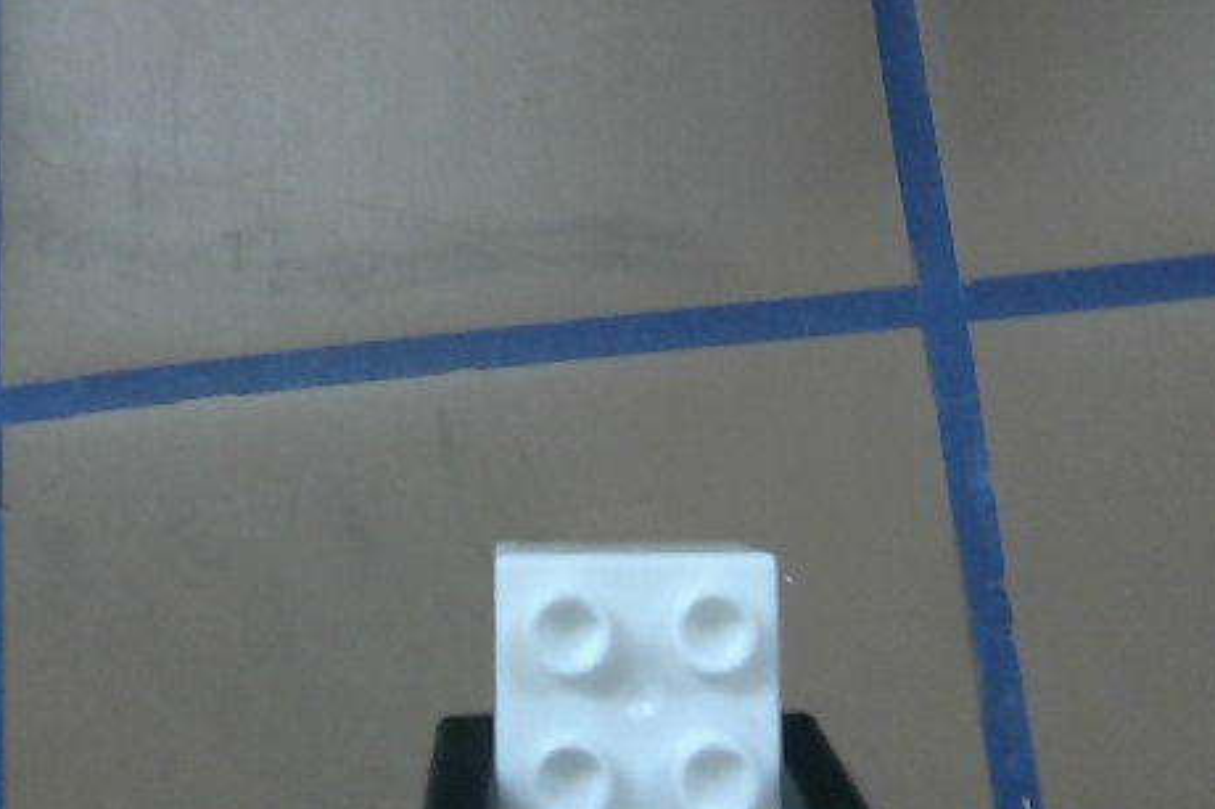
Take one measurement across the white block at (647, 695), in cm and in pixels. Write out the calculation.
Physical size ≈ 3.1 cm
Edges: (497, 695), (777, 695)
Size in pixels = 777 − 497 = 280 px
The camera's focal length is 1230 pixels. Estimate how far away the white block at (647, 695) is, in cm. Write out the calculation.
Distance from the camera = focal length × physical size / size in pixels = 1230 × 3.1 / 280 = 13.6 cm
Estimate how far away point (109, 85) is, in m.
0.324
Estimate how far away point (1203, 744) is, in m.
0.258
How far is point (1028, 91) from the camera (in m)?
0.287
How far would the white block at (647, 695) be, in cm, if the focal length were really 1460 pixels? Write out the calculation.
Distance from the camera = focal length × physical size / size in pixels = 1460 × 3.1 / 280 = 16.2 cm
